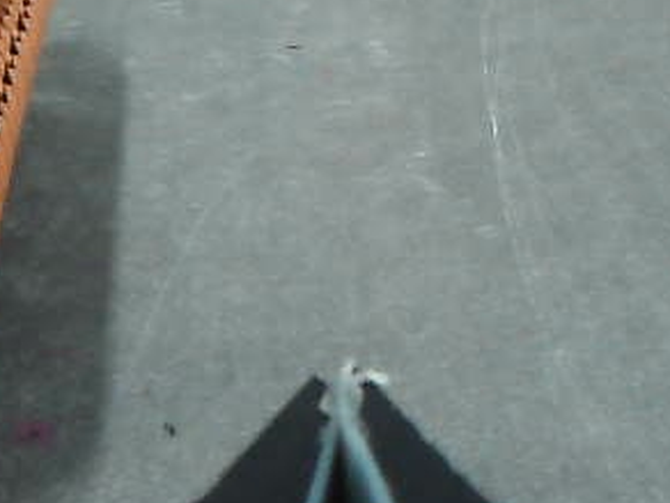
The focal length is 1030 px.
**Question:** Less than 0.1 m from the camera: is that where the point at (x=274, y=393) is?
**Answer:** no

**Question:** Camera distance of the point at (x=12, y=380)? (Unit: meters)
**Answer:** roughly 0.303 m

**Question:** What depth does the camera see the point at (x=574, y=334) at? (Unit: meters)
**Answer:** roughly 0.324 m

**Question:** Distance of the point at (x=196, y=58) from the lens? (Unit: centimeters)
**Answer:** roughly 47.3 cm

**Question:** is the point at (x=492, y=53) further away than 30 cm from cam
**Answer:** yes

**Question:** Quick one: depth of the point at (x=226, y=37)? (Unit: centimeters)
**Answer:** roughly 49.2 cm

